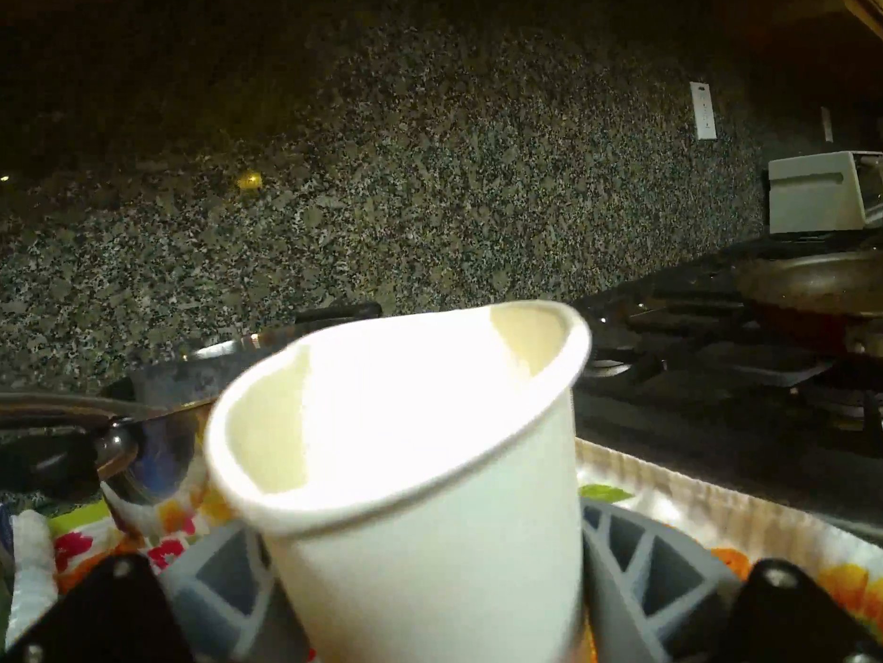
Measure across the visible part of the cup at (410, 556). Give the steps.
Actual size ≈ 5.5 cm
Opposite edges: (269, 556), (582, 558)
Size in pixels = √((582 - 269)² + (558 - 556)²) = 313 px
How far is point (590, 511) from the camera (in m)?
0.099
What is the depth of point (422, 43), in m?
0.522
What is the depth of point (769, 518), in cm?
17.8
